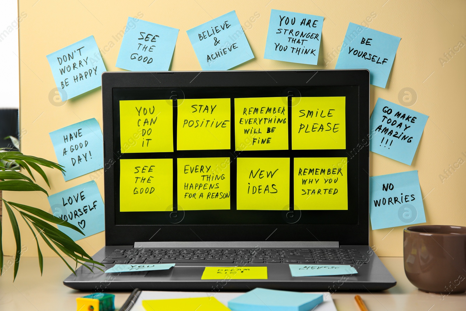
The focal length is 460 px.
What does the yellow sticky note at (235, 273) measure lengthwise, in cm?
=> 7.4 centimetres
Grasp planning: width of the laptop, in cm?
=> 38.0 centimetres
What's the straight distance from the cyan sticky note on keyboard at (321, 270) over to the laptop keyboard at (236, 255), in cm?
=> 11.8 centimetres
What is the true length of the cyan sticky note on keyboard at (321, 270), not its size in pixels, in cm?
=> 7.6 centimetres
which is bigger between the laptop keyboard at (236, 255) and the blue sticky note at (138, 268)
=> the laptop keyboard
